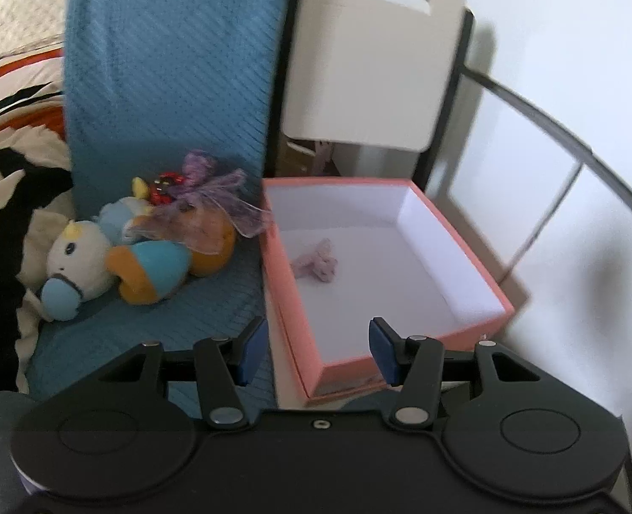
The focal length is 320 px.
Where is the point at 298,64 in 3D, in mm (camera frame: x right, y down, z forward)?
(-30, -318, 460)

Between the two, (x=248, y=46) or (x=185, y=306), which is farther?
(x=185, y=306)

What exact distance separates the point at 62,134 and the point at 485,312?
89.7cm

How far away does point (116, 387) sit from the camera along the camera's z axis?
0.206 feet

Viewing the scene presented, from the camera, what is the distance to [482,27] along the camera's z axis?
52.7cm

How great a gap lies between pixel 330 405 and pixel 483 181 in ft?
1.78

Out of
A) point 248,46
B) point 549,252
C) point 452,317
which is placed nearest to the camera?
point 248,46

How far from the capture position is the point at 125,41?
0.35m

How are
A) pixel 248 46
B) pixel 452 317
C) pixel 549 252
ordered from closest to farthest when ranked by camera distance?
pixel 248 46 → pixel 549 252 → pixel 452 317

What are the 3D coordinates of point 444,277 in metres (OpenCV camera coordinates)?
(0.248, 0.041, 0.584)

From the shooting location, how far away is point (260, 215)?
0.46 m

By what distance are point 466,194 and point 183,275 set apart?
61.4cm

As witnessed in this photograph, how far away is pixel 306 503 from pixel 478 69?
0.81m

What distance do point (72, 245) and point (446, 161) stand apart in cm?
81.1

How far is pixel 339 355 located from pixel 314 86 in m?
0.44

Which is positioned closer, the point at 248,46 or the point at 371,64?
the point at 248,46

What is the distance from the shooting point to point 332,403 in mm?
397

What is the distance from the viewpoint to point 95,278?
15.63 inches

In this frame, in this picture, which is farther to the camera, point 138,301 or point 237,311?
point 237,311

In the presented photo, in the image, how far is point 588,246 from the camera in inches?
14.64

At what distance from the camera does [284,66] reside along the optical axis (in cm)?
45.2

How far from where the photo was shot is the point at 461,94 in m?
0.65

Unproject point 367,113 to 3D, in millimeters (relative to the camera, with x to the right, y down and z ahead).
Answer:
(94, -264, 543)
